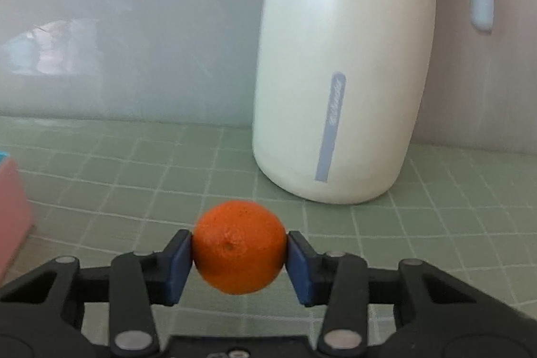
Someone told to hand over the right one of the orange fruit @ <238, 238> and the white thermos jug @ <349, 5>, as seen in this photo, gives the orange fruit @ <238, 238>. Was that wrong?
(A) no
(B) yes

(B)

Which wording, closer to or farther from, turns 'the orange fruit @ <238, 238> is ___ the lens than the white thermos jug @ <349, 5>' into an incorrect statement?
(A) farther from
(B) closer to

(A)

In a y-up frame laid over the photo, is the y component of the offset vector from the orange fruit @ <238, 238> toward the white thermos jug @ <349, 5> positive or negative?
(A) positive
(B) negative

(A)

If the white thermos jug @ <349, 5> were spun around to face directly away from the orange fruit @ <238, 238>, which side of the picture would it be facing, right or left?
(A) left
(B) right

(B)

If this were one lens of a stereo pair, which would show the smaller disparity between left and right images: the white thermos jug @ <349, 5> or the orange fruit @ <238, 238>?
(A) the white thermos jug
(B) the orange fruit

(A)

